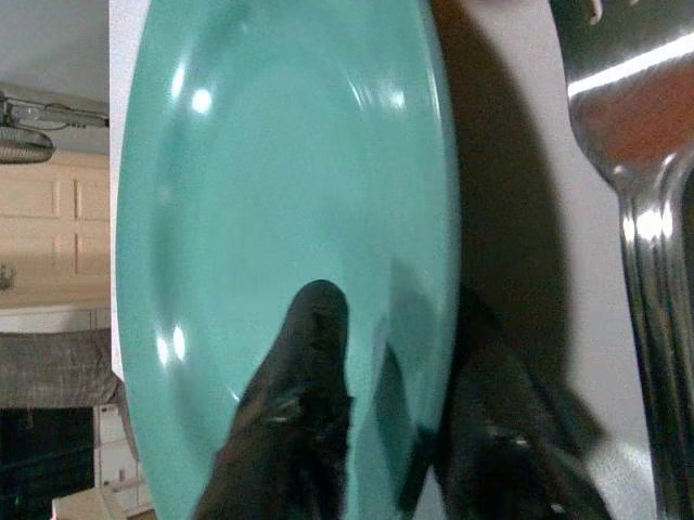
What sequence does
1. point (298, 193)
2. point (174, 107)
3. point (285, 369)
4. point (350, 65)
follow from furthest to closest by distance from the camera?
1. point (174, 107)
2. point (298, 193)
3. point (350, 65)
4. point (285, 369)

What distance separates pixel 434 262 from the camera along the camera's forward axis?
0.070 meters

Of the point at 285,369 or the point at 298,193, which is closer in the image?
the point at 285,369

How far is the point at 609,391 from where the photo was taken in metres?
0.079

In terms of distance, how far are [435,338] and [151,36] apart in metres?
0.171

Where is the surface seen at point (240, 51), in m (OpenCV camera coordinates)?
(-0.040, -0.075, 0.157)

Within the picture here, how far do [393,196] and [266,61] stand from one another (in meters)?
0.083

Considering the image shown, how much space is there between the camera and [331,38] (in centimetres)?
11.4

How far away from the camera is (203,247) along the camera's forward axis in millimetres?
195

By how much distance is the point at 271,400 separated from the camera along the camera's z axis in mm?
65

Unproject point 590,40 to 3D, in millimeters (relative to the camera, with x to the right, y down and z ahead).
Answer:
(42, -38, 75)

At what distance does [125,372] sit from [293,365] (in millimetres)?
174

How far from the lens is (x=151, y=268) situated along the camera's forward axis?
0.696 ft

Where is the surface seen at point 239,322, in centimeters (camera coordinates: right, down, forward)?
(-4.4, 2.6, 17.3)

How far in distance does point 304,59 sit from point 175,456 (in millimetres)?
168

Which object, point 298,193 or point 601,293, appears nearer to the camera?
point 601,293

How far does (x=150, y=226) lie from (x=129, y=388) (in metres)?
0.077

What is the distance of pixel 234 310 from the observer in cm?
17.5

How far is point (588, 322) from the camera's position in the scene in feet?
0.269

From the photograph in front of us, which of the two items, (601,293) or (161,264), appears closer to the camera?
(601,293)

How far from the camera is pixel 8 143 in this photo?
40.39 inches

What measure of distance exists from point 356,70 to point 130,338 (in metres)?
0.173

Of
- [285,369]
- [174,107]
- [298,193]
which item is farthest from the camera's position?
[174,107]
